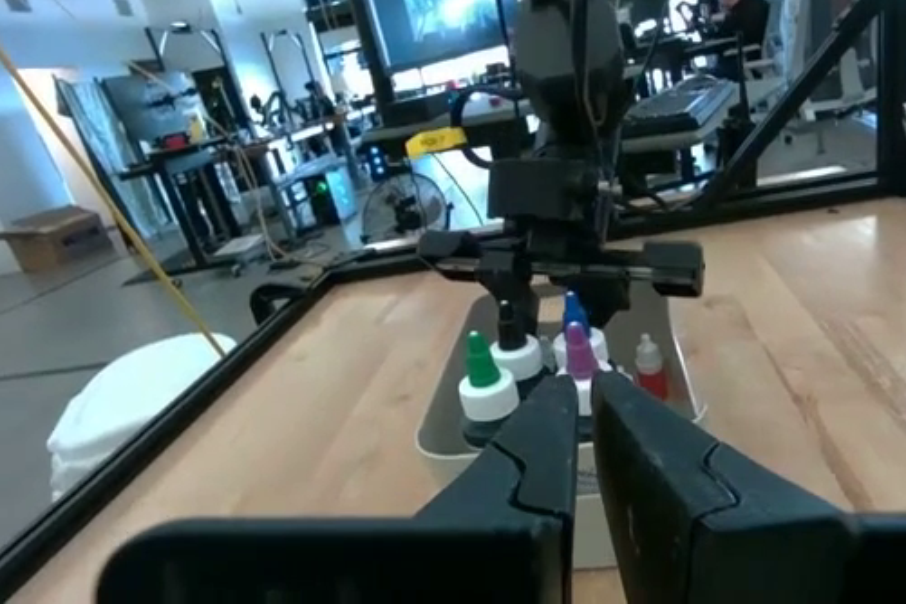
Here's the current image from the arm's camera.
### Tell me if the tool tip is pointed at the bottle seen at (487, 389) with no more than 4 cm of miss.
No.

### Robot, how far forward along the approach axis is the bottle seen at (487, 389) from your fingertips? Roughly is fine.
Roughly 15 cm.

